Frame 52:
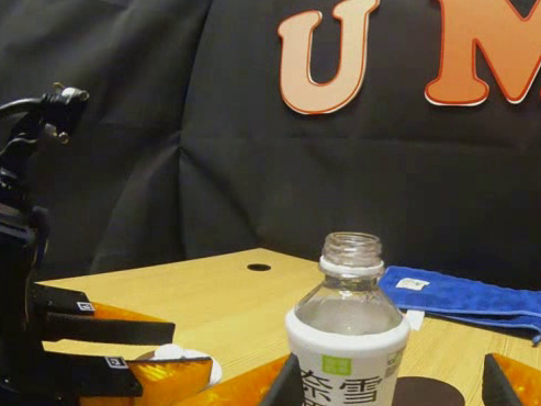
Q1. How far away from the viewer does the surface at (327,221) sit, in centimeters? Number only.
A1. 70.2

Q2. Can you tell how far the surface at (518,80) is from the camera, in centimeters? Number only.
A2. 39.9

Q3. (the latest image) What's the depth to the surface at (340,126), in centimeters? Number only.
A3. 65.4

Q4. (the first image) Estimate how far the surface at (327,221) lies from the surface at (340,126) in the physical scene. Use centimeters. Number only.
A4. 21.5

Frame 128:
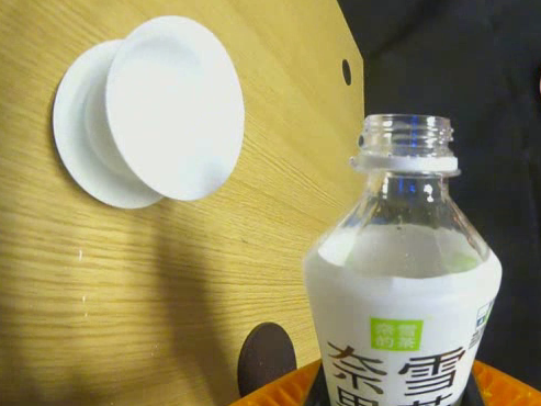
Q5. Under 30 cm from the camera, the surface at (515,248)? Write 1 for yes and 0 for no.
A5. 0

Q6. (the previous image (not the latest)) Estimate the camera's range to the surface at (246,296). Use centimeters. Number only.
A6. 58.5

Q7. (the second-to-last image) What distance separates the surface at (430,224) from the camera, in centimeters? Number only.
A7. 54.3

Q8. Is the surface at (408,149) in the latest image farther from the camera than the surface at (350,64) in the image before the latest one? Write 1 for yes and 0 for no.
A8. 0

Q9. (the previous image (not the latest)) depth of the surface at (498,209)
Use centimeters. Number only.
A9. 45.5

